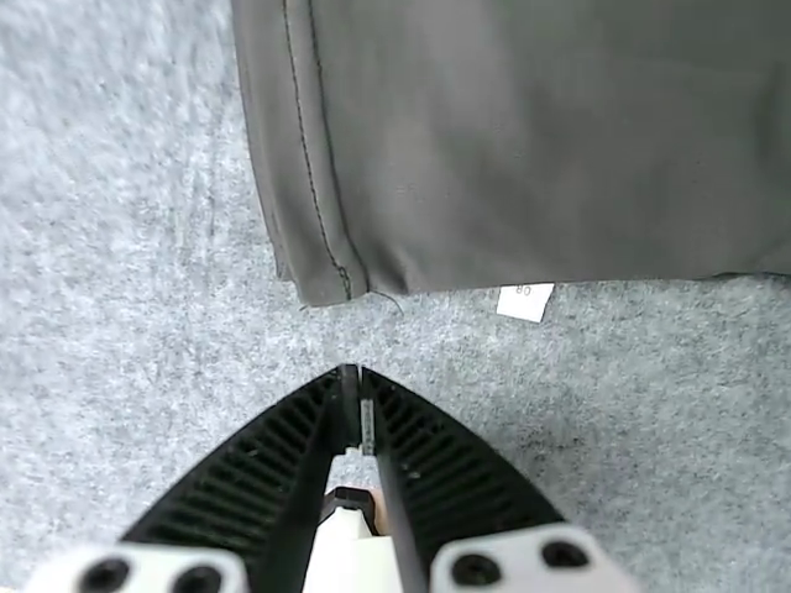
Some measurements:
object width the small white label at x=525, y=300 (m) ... 0.016
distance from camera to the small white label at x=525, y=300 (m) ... 0.185
